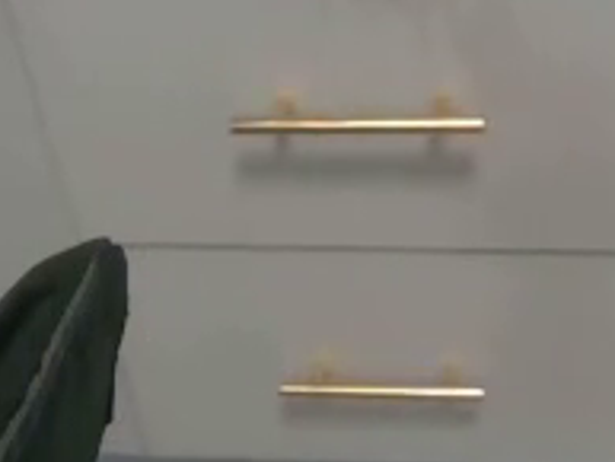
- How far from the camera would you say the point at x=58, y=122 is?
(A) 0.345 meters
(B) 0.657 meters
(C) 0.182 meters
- (B)
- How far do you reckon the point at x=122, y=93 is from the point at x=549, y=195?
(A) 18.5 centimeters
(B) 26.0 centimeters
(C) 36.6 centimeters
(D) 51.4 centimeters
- (B)
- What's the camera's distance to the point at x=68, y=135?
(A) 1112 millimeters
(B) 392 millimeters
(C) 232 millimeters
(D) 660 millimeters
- (D)
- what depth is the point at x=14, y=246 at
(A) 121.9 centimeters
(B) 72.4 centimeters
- (B)
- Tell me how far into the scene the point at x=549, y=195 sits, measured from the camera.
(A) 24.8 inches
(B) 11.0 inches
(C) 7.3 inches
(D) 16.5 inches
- (A)
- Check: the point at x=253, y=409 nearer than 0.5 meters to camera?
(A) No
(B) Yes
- (A)
